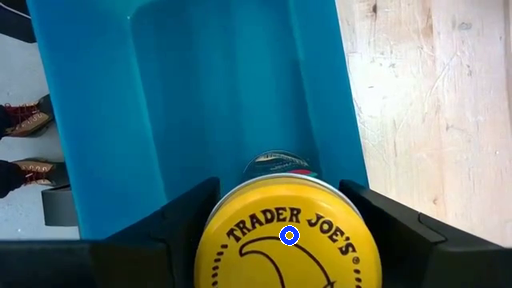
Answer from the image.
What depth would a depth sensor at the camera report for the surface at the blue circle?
Close to 6.2 cm.
